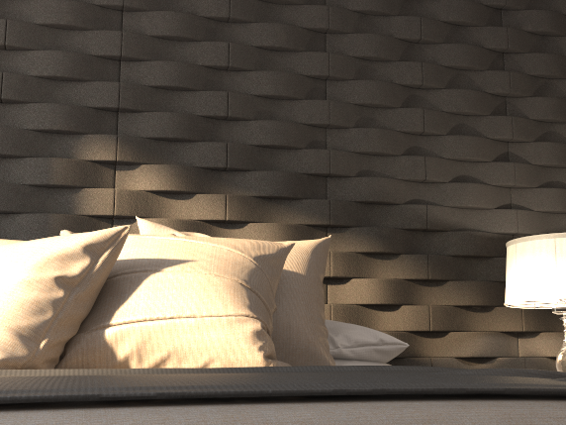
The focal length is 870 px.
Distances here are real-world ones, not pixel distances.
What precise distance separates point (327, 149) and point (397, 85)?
40cm

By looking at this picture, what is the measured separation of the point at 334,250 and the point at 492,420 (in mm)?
2176

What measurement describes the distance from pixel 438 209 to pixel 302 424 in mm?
2418

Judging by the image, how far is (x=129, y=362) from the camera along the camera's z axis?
2064 millimetres

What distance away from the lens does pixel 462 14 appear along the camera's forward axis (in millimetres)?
3620

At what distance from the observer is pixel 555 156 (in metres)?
3.60

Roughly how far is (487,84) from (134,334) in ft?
6.98

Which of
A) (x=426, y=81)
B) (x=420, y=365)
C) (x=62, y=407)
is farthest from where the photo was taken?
(x=426, y=81)

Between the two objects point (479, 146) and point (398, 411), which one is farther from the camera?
point (479, 146)

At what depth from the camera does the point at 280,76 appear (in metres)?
3.38

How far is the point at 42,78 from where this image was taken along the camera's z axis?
3203 mm

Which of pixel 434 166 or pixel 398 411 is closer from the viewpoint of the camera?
pixel 398 411

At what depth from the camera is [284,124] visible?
11.0ft

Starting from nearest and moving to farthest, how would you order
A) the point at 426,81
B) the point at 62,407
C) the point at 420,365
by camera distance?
the point at 62,407 < the point at 420,365 < the point at 426,81

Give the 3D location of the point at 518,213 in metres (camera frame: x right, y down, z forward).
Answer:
(0.97, 0.00, 3.51)

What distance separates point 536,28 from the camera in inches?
146

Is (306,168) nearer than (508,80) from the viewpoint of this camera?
Yes

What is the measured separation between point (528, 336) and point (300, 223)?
1.04 metres

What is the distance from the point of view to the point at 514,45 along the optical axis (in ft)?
12.0

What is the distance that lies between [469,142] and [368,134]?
44cm

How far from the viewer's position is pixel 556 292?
289cm

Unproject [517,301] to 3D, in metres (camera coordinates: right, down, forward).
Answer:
(0.82, 0.31, 3.00)

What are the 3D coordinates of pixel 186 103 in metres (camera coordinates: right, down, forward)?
(-0.36, -0.41, 3.31)
